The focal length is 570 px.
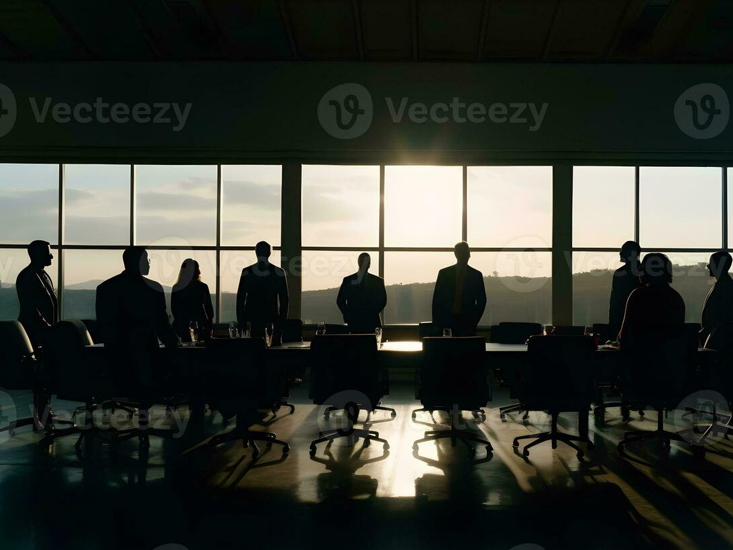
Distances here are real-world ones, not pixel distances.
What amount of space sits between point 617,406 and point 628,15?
556cm

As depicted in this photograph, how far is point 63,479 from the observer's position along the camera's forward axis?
13.5 feet

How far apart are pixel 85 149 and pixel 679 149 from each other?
30.8ft

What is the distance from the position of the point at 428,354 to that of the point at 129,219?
22.6 ft

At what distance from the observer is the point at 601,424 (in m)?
5.98

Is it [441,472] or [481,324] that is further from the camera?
[481,324]

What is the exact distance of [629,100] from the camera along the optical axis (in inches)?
348

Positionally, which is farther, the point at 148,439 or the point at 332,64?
the point at 332,64

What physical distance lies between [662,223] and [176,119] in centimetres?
793

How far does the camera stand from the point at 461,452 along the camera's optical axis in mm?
4799

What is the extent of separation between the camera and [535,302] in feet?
30.4

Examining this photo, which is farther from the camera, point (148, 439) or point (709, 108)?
point (709, 108)

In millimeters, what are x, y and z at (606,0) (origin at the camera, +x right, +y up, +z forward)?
(3427, 3908, 8047)

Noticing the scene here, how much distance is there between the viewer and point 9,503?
3608 millimetres

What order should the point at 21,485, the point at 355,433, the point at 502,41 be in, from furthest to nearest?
the point at 502,41, the point at 355,433, the point at 21,485

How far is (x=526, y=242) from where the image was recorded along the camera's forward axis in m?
9.17

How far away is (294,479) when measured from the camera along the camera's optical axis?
13.2 feet

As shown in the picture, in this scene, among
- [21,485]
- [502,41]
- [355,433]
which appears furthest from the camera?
[502,41]

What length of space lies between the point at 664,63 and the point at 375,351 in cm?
749

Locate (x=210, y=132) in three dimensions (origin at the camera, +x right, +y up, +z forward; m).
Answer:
(-2.45, 2.25, 9.18)

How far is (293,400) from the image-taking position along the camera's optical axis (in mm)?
7661

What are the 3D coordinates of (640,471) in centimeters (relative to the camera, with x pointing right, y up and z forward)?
(206, -147, 416)

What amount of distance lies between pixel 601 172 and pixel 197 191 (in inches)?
259
